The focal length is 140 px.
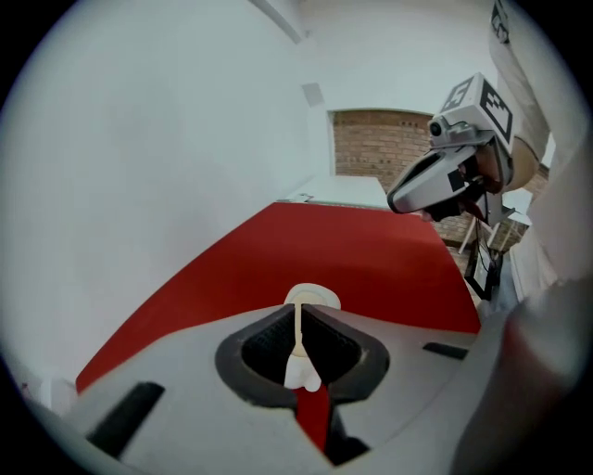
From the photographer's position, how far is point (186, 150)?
0.325m

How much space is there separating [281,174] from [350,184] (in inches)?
21.76

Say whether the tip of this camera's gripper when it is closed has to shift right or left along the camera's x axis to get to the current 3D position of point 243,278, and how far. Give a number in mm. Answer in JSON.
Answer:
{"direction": "left", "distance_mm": 145}

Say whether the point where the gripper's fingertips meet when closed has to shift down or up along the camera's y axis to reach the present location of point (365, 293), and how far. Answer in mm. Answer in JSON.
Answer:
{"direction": "down", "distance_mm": 65}

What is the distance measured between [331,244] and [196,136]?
1.843 ft

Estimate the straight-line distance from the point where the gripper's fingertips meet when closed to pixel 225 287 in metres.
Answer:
0.286

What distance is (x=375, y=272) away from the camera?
12.15 inches

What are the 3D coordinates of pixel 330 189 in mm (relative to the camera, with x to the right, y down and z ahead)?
(232, -332, 927)

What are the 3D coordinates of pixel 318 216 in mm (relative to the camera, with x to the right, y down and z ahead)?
(92, -90, 589)

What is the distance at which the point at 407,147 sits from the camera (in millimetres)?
1094

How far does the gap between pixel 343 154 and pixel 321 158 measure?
0.308 meters

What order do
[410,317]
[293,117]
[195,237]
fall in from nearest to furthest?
[410,317]
[195,237]
[293,117]

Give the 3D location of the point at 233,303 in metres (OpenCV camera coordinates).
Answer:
(-0.138, 0.146, 0.276)

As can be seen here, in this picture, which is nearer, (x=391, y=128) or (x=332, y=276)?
(x=332, y=276)

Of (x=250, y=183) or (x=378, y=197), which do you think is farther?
(x=378, y=197)

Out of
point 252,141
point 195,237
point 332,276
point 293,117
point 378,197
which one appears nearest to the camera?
point 332,276

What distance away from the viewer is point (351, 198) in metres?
0.734

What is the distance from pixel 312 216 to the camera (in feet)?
1.950

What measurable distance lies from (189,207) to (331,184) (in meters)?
0.973

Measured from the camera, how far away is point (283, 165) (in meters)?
0.848

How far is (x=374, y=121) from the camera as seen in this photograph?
108.5cm

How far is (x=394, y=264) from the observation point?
31.8cm

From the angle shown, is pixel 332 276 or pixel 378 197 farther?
pixel 378 197

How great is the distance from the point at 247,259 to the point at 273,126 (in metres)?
0.763

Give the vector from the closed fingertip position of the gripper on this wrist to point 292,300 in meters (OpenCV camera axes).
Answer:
(-0.015, 0.042, 0.092)

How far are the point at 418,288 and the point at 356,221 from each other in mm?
335

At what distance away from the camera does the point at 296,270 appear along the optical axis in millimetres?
346
